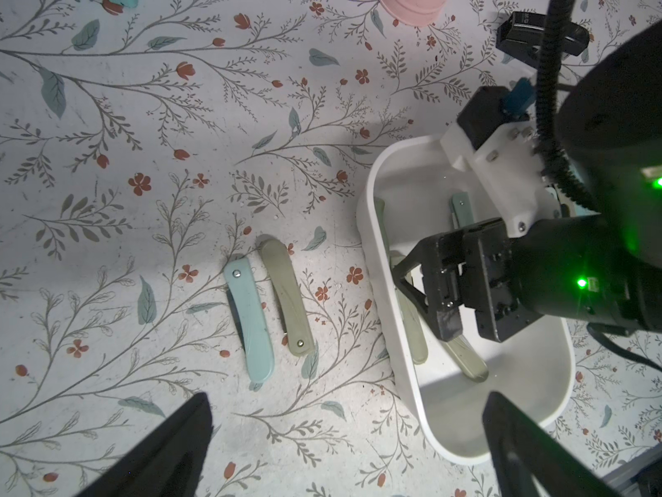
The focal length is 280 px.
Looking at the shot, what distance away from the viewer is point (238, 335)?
0.783 ft

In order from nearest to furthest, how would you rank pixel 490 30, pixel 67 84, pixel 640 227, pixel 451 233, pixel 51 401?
1. pixel 640 227
2. pixel 451 233
3. pixel 51 401
4. pixel 67 84
5. pixel 490 30

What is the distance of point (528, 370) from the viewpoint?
27.0 centimetres

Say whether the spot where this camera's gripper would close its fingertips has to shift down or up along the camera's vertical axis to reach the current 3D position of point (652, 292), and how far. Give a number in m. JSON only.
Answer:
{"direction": "up", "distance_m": 0.033}

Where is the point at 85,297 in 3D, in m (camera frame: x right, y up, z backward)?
(-0.186, -0.035, -0.223)

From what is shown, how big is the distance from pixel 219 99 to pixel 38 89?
133mm

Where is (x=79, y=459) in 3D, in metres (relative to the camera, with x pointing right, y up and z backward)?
(-0.179, -0.141, -0.209)

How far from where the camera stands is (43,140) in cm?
23.0

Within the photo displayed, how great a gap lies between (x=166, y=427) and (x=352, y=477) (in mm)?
232

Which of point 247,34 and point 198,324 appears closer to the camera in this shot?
point 198,324

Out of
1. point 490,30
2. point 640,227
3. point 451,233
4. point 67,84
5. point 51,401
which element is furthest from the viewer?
point 490,30

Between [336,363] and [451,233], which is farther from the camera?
[336,363]

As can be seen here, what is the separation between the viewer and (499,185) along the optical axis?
0.172 m

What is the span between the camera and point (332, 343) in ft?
0.853

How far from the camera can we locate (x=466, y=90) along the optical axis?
0.334 meters

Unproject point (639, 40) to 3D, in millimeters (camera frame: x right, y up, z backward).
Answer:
(113, 71, -95)

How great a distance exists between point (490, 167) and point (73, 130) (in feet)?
1.048

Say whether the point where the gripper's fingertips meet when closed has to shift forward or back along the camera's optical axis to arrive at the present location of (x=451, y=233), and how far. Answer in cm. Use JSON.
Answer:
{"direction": "forward", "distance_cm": 8.3}

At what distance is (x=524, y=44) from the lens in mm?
344

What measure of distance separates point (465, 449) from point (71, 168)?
1.230 ft

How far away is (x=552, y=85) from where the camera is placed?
13.2 centimetres

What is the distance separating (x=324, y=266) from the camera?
0.268m

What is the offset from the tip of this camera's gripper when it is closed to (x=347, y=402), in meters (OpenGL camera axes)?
(0.010, -0.083, -0.161)

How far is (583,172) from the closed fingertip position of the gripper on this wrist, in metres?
0.119

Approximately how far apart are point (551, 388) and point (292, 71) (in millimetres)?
380

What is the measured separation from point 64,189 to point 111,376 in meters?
0.140
